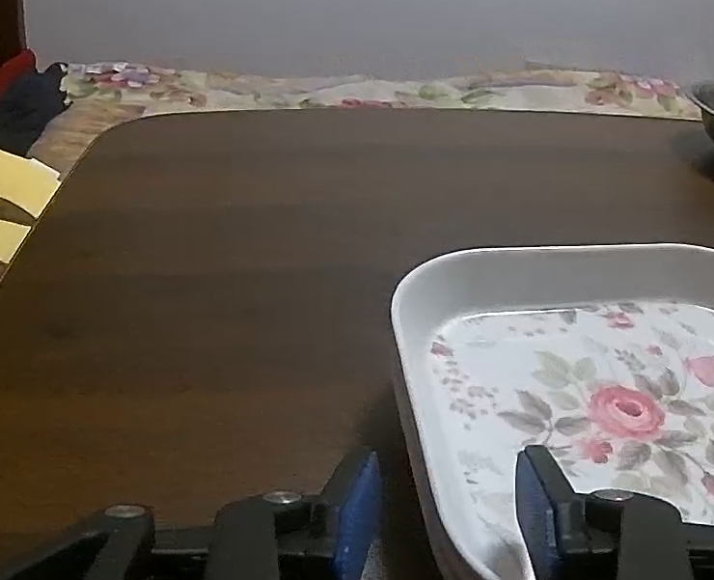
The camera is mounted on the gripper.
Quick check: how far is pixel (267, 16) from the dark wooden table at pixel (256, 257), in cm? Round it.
about 196cm
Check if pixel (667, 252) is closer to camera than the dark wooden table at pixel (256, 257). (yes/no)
yes
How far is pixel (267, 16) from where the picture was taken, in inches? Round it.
about 82in
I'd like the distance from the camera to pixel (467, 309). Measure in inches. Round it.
about 9in
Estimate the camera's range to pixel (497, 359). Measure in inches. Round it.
about 9in
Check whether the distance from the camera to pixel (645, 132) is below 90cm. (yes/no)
yes
